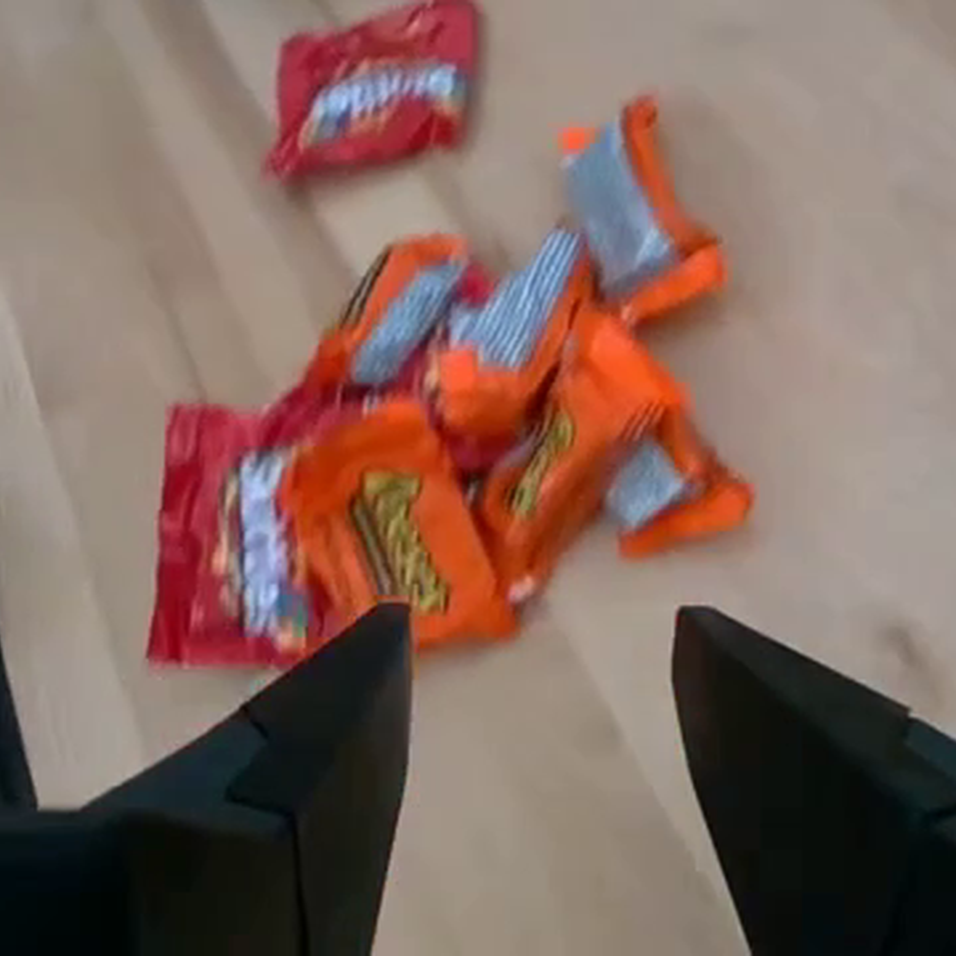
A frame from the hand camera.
(1) If this photo were mirrored horizontally, would the orange packet at (x=617, y=394) appear to the right or left of the orange pack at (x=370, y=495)?
A) left
B) right
Solution: A
(2) A gripper sweeps horizontally across the image from the left edge to the right edge. Which does it pass first, the orange packet at (x=617, y=394) or the orange pack?
A) the orange pack
B) the orange packet
Solution: A
(3) If the photo were flipped upside down, which of the orange pack or the red shiny packet at (x=375, y=78) would end up nearer the bottom edge?
A) the orange pack
B) the red shiny packet
Solution: B
